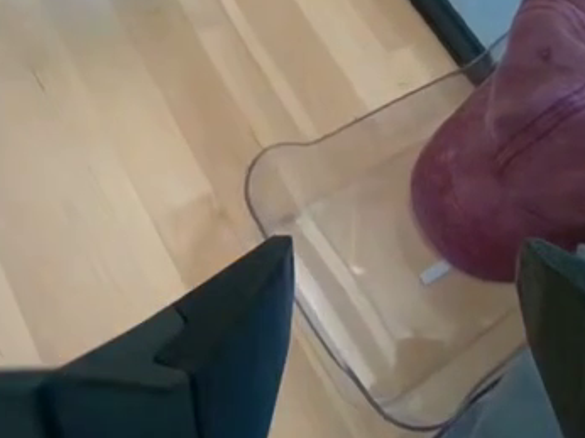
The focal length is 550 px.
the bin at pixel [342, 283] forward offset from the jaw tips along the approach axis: 24.5 centimeters
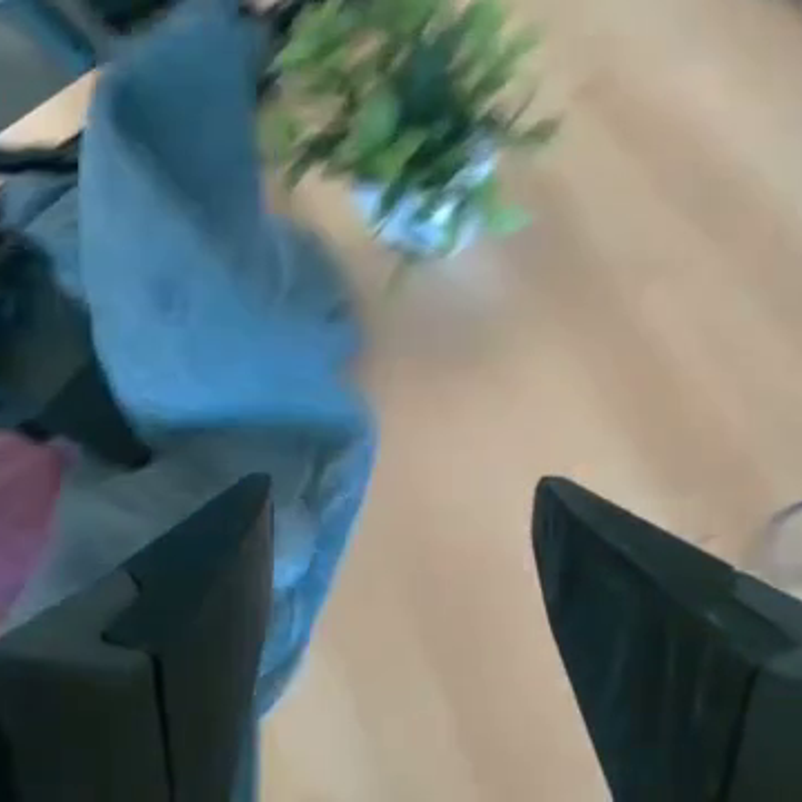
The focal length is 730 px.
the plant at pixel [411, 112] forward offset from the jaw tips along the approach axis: 32.8 centimeters
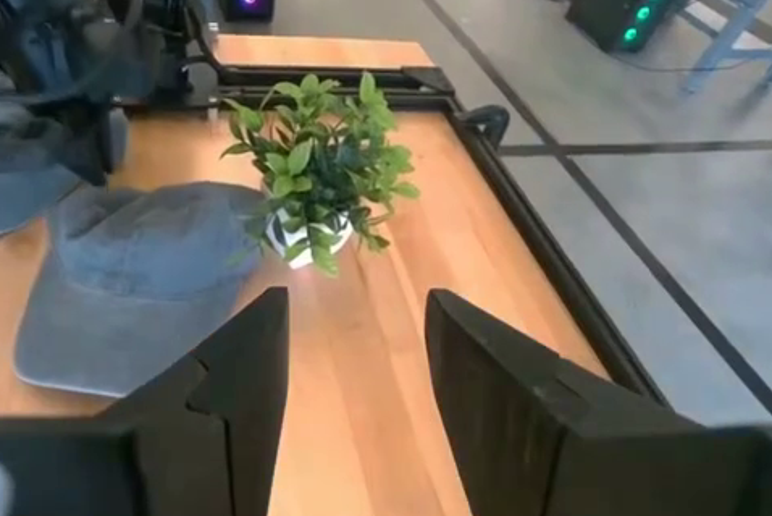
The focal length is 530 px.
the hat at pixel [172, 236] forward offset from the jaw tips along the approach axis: 28.9 centimeters
